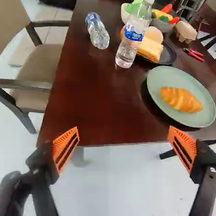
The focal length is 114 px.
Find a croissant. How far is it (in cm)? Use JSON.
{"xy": [181, 99], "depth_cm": 33.5}
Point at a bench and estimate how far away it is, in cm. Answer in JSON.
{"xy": [100, 96], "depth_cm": 30.3}
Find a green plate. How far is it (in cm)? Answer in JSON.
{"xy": [167, 75], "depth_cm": 42.7}
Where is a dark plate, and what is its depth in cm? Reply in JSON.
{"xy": [169, 56], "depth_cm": 52.2}
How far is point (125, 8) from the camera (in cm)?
53.9
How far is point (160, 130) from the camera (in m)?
0.300
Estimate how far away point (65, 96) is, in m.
0.275
